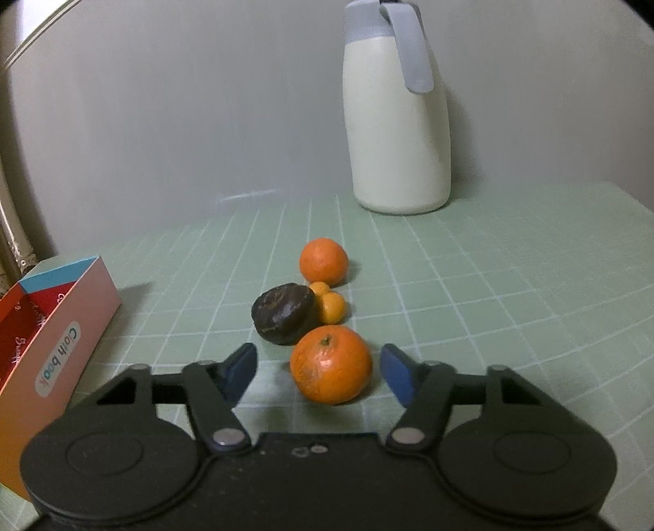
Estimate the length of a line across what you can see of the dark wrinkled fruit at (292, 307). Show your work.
True span ≈ 4.5 cm
Edges: (259, 334), (313, 292)
Apparent span = √((313 − 259)² + (334 − 292)²) = 68 px
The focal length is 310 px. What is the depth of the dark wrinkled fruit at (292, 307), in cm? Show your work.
Distance = focal length × true span / apparent span = 310 × 4.5 / 68 = 20.5 cm
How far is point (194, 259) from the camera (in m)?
0.339
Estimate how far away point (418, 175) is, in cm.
31.8
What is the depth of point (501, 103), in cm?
36.9
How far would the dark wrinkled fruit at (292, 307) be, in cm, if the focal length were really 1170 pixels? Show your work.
Distance = focal length × true span / apparent span = 1170 × 4.5 / 68 = 77.4 cm
